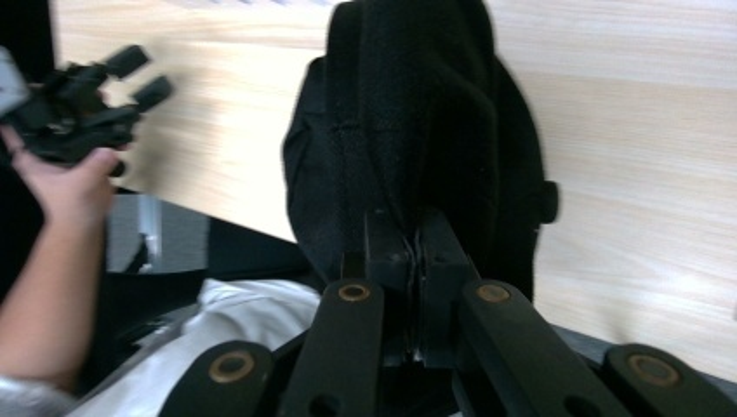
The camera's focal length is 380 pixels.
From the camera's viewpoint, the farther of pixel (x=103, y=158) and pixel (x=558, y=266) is pixel (x=103, y=158).
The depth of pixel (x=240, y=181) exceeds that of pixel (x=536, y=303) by 0.11 m.
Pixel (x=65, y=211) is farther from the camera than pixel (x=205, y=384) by 0.33 m.
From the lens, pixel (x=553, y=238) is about 0.30 m away.
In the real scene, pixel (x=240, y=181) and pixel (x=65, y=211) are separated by 0.17 m, point to point.
